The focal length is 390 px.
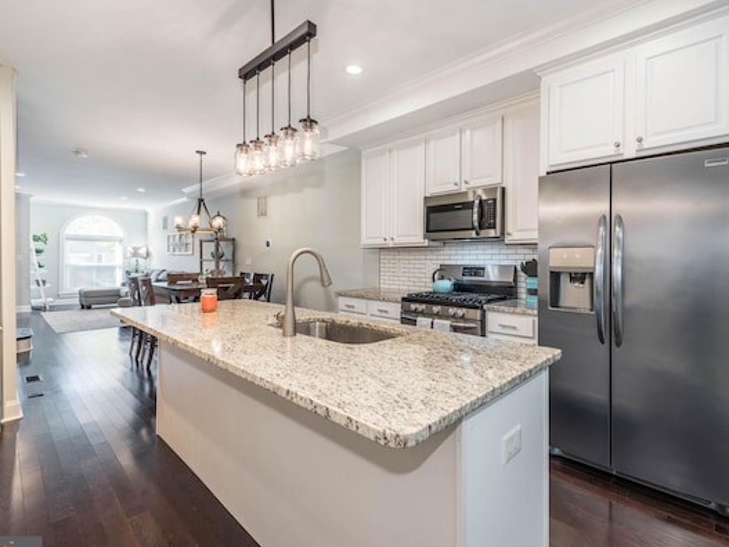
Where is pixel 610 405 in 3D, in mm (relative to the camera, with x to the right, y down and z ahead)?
(1340, 712, 2012)

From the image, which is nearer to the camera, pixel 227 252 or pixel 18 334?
pixel 18 334

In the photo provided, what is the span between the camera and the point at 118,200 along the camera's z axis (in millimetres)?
9865

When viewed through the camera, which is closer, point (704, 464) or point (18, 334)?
point (704, 464)

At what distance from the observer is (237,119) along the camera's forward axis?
3932 mm

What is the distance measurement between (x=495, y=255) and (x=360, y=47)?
190 centimetres

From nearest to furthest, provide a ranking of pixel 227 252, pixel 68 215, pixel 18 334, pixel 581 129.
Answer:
1. pixel 581 129
2. pixel 18 334
3. pixel 227 252
4. pixel 68 215

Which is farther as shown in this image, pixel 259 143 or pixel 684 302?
pixel 259 143

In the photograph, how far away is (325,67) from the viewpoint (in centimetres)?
280

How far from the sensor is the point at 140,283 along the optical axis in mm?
4711

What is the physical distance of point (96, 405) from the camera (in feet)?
11.1

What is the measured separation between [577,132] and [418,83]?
130cm

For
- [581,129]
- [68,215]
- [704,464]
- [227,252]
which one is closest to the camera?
[704,464]

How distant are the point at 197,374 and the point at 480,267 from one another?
234cm

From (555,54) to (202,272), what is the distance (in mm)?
7133

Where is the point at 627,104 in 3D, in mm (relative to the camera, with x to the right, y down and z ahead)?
(1442, -923, 2017)

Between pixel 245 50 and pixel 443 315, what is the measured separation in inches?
90.1

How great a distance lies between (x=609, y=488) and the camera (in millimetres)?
2003

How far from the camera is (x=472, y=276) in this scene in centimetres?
340

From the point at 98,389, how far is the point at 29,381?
0.89m

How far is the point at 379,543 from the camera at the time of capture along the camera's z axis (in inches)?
46.5

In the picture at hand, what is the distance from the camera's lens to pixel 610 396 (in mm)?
2010

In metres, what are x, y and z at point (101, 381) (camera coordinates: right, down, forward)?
(-2.59, 1.07, 4.01)
